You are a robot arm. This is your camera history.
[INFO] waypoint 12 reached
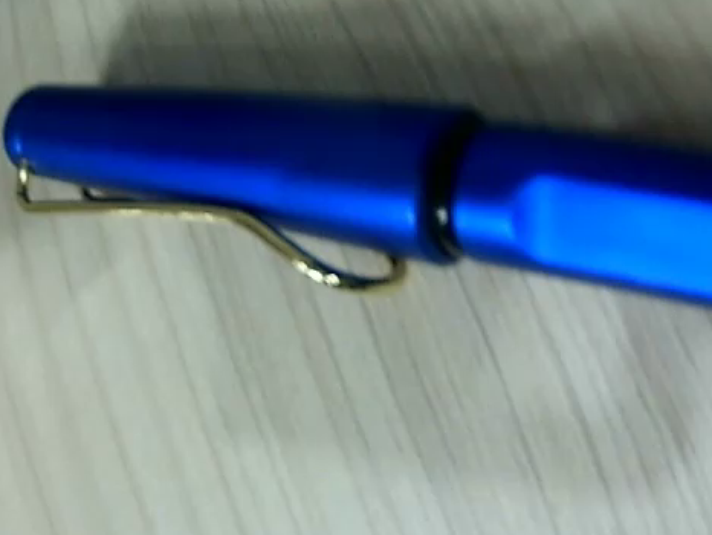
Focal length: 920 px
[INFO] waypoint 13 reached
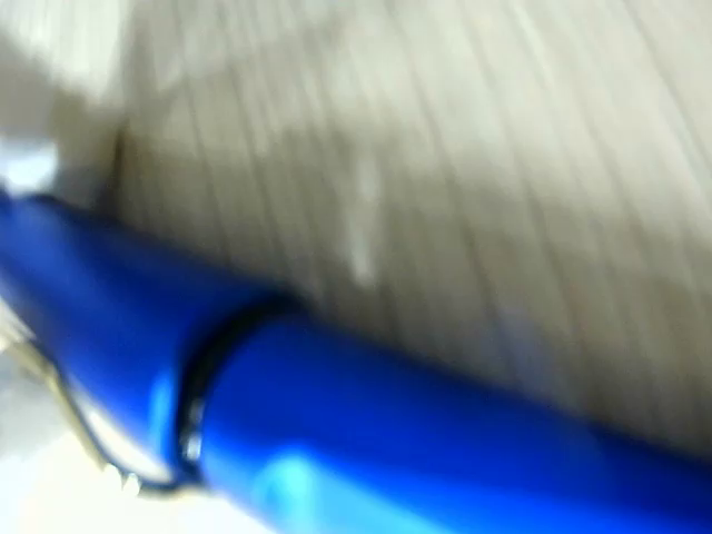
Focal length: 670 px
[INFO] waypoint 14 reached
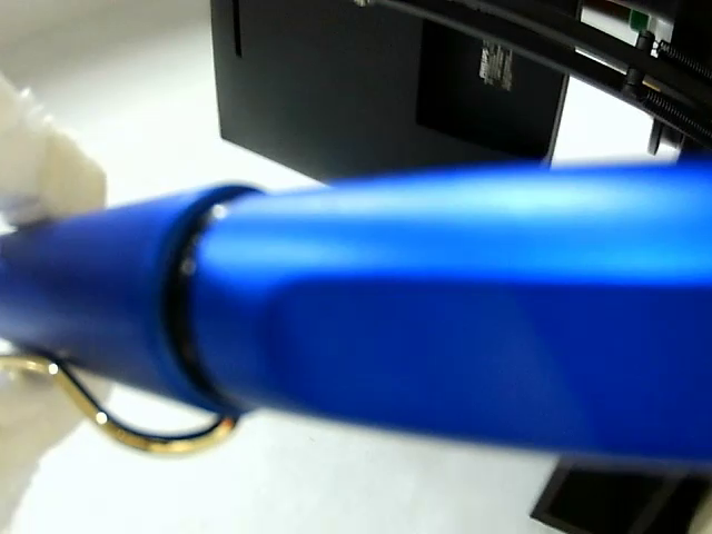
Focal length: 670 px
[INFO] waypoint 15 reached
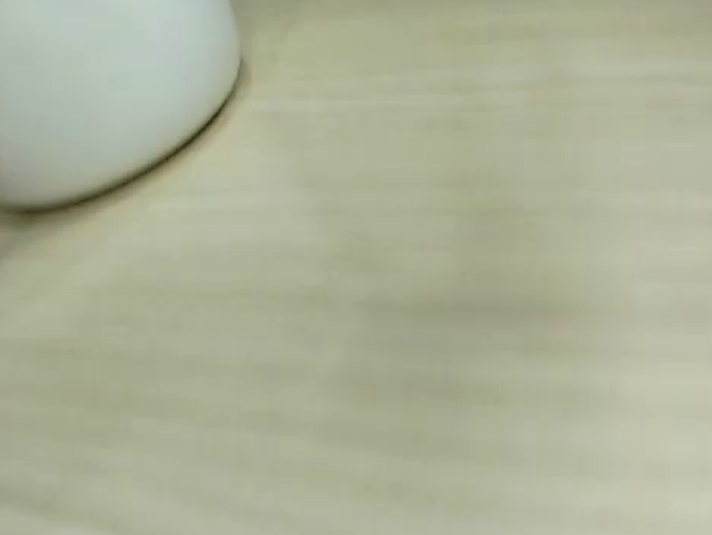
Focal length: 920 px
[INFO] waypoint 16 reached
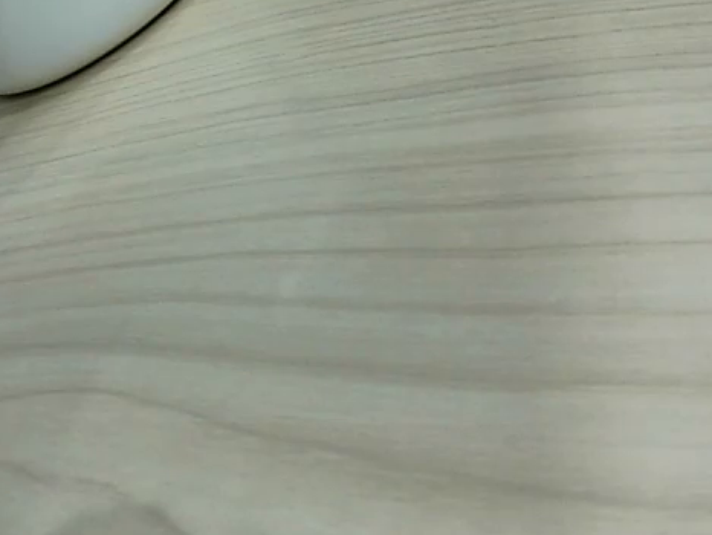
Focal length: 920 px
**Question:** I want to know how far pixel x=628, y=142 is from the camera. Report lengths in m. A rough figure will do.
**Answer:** about 0.10 m

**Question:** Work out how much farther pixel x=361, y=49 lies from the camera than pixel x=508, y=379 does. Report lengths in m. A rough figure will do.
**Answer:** about 0.04 m

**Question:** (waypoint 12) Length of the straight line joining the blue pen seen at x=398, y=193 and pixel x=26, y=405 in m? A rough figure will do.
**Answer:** about 0.08 m

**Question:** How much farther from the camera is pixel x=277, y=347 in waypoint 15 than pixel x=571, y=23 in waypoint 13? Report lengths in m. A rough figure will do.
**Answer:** 0.10 m

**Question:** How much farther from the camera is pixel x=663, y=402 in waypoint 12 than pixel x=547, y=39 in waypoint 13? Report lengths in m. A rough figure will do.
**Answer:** 0.04 m

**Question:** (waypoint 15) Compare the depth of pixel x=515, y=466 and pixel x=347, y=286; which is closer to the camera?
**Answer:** pixel x=515, y=466

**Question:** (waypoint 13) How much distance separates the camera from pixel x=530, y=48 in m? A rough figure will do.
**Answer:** about 0.02 m

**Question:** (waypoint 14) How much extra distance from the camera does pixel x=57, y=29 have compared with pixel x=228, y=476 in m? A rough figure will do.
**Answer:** about 0.34 m

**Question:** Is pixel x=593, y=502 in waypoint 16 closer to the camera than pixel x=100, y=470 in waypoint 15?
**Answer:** yes

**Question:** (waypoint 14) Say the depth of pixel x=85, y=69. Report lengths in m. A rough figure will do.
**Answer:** about 0.62 m

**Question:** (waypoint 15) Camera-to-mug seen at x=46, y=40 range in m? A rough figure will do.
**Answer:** about 0.14 m

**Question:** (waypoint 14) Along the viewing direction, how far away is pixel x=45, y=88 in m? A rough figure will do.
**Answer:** about 0.59 m

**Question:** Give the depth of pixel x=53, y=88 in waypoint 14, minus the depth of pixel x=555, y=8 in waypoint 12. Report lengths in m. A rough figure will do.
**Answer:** 0.52 m

